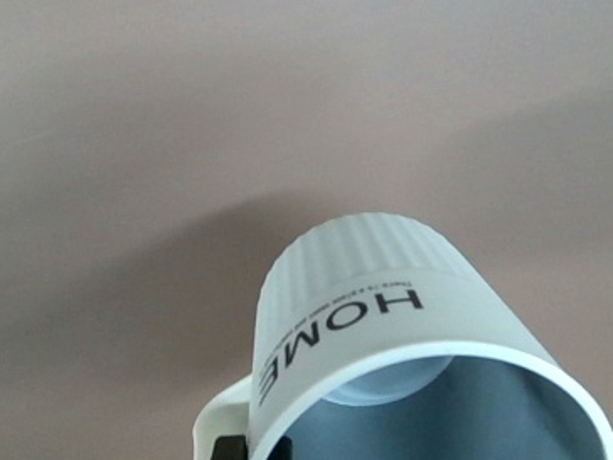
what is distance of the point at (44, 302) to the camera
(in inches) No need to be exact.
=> I'd say 14 in.
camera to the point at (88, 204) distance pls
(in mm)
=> 329 mm.
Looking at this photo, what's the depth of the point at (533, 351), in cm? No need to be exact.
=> Somewhere near 13 cm.
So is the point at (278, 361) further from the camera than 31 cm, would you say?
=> No
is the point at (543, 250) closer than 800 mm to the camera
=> Yes
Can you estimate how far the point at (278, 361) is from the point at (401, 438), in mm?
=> It's about 82 mm.
